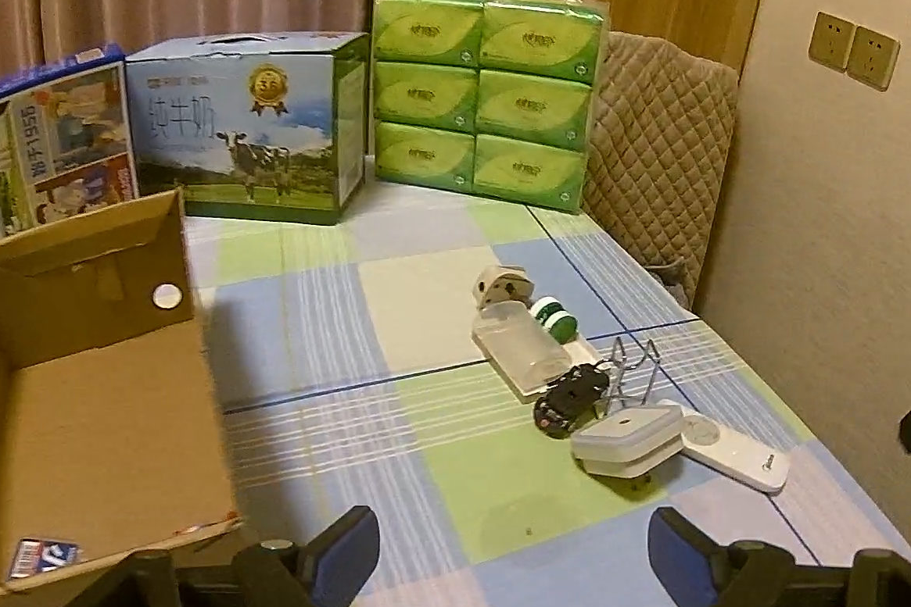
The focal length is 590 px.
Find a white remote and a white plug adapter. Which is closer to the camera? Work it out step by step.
White remote: at (733, 454), depth ≈ 41.3 cm
White plug adapter: at (502, 287), depth ≈ 50.6 cm
Compare the depths: 41.3 < 50.6
Closer to the camera: white remote
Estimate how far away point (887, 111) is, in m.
0.710
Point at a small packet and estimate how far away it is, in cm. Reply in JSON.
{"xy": [45, 555], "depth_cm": 24.9}
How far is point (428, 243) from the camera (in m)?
0.613
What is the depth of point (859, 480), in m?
0.920
